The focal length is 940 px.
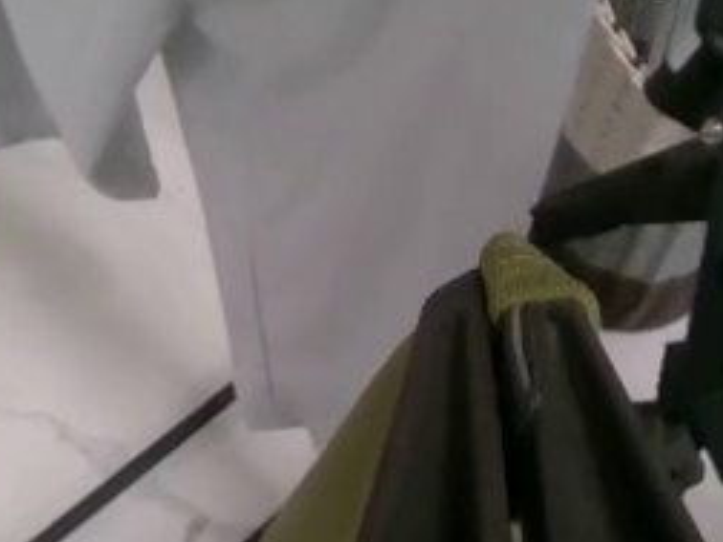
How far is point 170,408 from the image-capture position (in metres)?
0.993

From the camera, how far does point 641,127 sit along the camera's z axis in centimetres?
73.2

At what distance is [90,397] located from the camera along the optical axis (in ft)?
3.265

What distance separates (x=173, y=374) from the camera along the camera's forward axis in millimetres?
1018

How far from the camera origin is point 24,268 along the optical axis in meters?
1.093

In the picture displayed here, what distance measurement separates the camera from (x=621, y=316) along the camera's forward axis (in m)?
1.048

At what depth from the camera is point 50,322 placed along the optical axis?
3.439ft

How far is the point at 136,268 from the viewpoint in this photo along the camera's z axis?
1.104 metres
